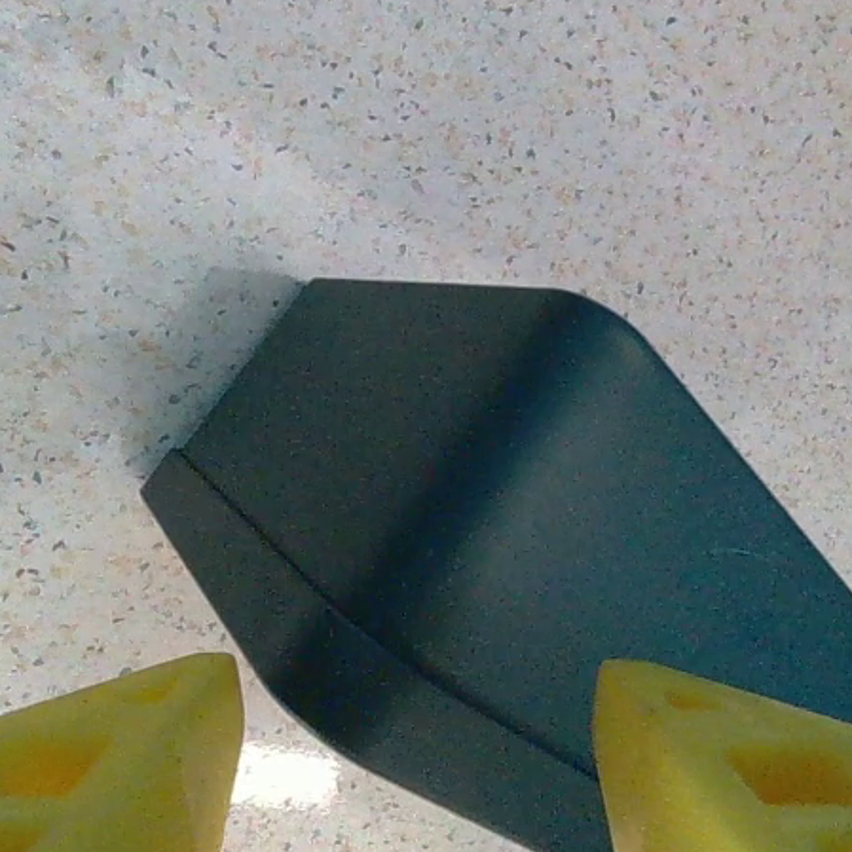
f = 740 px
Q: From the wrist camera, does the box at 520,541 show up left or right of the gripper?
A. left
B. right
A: B
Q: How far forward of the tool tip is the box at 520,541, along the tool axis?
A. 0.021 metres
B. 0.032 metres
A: A
